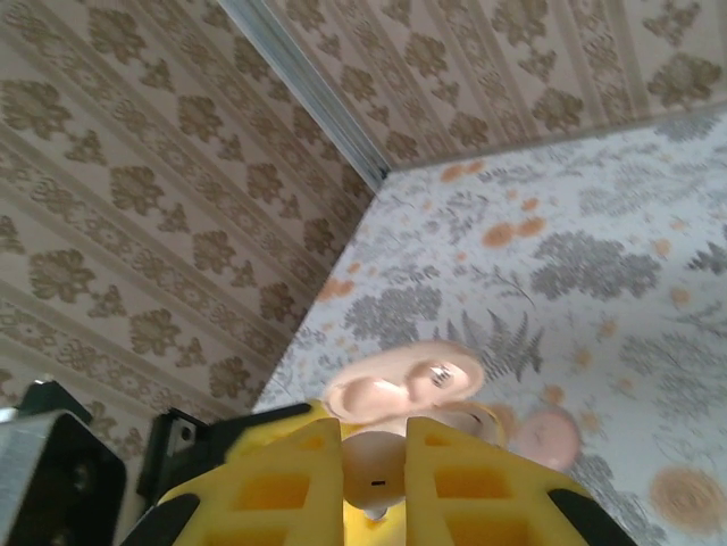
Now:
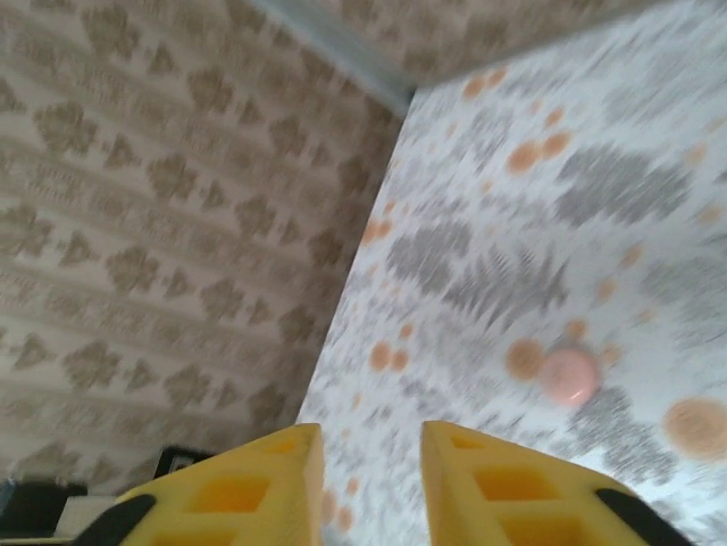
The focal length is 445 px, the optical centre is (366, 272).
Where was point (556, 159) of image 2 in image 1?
[531, 240]
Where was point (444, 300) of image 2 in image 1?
hidden
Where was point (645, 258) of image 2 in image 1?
[622, 331]
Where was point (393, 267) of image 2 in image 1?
[352, 326]
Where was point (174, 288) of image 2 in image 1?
[103, 308]
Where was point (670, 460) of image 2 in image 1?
[662, 531]
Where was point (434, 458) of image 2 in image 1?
on the gripper
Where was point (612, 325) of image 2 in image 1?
[592, 393]
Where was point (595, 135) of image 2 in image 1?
[570, 223]
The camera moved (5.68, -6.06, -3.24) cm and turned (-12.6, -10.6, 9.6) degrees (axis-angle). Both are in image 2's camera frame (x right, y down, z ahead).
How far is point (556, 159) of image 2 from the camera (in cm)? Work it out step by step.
In image 1: (531, 240)
Lens distortion: small
Without the rotation = (531, 240) rotated by (12.6, 10.6, -9.6) degrees = (626, 91)
Shift in x = 626 - 556 = 70 px
Pixels from centre = 626 - 366 = 260 px
Depth = (focal length * move right - pixels from centre * move ahead) / shift = (445 * 5.68 - 260 * (-3.24)) / 70 = (2527.6 - (-842.4)) / 70 = 3370 / 70 = 48.1 cm
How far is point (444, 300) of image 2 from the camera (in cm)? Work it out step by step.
In image 1: hidden, so can't triangulate
Depth ≈ 53.8 cm
